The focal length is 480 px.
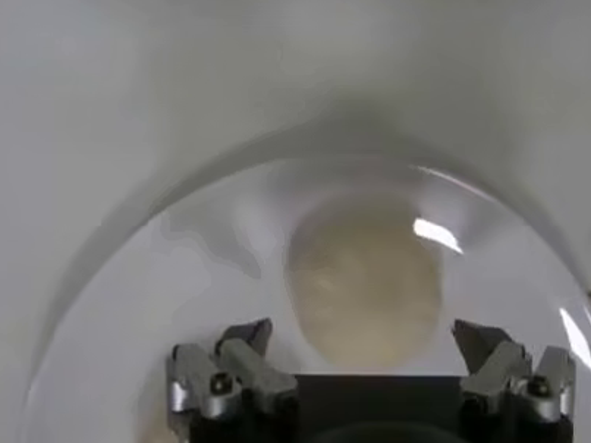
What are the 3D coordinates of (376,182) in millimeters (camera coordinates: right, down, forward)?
(43, -20, 249)

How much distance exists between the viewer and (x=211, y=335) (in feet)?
0.85

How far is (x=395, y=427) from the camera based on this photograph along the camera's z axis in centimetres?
13.3

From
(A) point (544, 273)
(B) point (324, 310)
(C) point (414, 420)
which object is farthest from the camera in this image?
(A) point (544, 273)

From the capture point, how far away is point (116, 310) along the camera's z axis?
0.24 m

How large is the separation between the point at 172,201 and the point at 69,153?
0.190 feet

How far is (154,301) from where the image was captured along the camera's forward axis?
0.821ft

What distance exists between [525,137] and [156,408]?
256 millimetres

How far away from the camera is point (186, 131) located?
0.27m

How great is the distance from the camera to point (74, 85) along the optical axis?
0.26m

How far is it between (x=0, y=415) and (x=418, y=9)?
0.32m

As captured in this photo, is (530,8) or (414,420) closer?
(414,420)

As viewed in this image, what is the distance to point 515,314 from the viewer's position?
0.27 meters

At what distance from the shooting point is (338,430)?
13.6cm

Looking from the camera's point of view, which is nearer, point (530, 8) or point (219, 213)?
point (219, 213)

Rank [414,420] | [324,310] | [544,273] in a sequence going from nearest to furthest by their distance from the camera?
[414,420], [324,310], [544,273]

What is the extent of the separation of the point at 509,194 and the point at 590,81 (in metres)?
0.09

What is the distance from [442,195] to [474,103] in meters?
0.07

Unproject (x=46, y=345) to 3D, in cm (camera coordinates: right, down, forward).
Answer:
(-12.7, 6.4, 25.9)

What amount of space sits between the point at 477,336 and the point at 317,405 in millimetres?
82

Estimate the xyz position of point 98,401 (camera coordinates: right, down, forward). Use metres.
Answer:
(-0.097, 0.089, 0.249)

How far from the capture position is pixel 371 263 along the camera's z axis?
0.764 ft

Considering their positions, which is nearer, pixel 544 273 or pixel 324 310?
pixel 324 310
